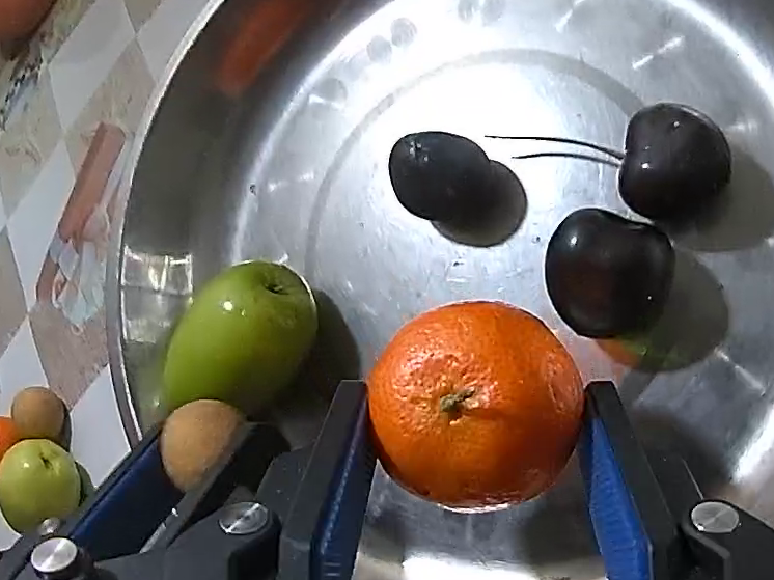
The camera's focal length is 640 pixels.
<question>If the large orange at (475,395) were turned to face the big green fruit at (240,344), would it be facing to the right or left in the photo?</question>
<answer>left</answer>
<question>Viewed in portrait after a clockwise quarter-turn, does the big green fruit at (240,344) lie toward the bottom or top?</question>
<answer>top</answer>
